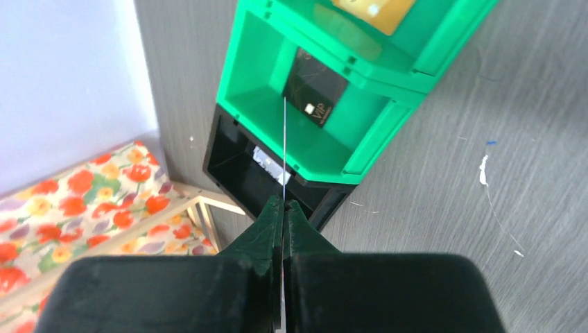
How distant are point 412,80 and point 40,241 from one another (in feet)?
1.778

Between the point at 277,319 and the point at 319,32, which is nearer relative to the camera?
the point at 277,319

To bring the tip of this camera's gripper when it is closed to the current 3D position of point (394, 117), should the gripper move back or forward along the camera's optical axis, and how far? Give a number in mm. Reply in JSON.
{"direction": "forward", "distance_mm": 119}

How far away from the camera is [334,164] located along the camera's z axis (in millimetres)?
323

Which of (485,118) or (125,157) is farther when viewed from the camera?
(125,157)

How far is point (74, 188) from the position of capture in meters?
0.496

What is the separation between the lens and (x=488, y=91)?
0.818 ft

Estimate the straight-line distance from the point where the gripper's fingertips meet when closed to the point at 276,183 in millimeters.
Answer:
295

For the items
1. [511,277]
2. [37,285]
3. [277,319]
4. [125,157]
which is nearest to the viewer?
[277,319]

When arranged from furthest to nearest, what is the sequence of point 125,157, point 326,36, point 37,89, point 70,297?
point 125,157 > point 37,89 > point 326,36 > point 70,297

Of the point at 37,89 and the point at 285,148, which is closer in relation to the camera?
the point at 285,148

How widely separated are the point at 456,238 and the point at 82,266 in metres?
0.354

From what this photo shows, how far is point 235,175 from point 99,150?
11.88 inches

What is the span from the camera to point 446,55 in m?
0.226

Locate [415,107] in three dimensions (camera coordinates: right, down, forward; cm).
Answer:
(10.8, -5.5, 25.8)

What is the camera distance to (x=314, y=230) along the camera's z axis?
0.100 metres

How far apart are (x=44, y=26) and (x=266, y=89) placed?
344mm

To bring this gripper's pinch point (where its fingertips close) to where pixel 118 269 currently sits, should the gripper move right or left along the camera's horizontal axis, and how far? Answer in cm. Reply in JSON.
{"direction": "left", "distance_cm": 1.6}

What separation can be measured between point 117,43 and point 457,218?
577 millimetres

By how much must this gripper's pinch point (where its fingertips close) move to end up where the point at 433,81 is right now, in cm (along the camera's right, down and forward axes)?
(11.8, -8.9, 9.0)

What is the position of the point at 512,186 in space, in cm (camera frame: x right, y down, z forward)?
(20.0, 1.5, 26.7)

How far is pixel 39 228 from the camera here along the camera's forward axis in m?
0.449

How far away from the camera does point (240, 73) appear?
12.76 inches

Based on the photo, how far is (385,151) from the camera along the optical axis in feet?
1.072

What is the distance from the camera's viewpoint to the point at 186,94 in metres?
0.499

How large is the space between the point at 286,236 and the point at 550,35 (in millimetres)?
252

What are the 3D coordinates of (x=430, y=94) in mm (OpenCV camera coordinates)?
(131, -70, 277)
